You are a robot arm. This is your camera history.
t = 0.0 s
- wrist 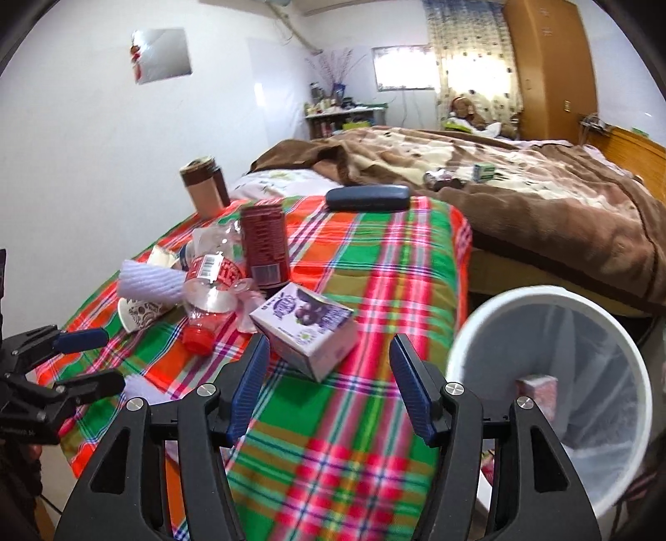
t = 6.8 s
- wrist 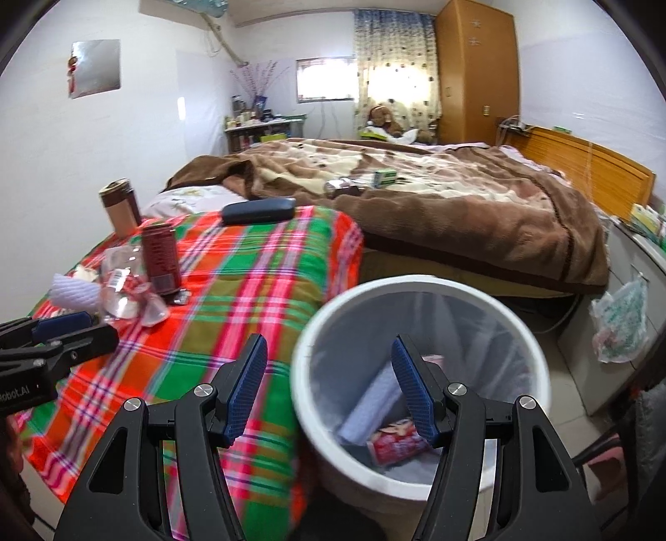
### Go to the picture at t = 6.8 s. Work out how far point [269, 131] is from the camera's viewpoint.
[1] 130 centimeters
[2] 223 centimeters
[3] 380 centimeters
[2]

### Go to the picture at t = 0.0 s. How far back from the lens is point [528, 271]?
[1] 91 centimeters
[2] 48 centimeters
[2]

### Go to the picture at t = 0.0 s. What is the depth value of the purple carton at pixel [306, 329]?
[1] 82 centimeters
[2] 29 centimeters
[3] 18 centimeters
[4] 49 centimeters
[3]

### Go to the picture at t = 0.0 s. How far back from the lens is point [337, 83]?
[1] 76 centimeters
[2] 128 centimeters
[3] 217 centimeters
[3]

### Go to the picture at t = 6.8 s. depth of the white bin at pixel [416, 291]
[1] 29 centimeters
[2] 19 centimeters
[1]

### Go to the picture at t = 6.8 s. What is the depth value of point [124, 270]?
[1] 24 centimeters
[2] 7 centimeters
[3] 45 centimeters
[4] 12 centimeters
[1]

